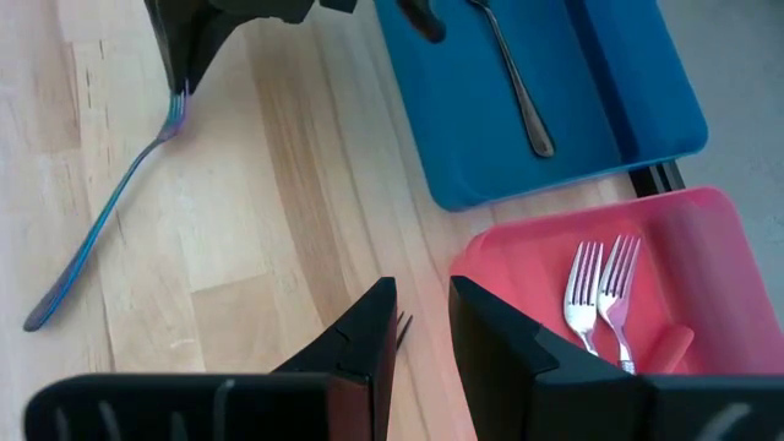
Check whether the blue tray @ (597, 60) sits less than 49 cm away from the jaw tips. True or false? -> true
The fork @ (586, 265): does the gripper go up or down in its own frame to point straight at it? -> down
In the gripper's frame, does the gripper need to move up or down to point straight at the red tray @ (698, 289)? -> down
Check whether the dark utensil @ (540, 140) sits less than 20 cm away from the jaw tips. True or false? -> false
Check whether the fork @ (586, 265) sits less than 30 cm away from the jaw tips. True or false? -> true
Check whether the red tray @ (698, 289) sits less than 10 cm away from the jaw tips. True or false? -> false
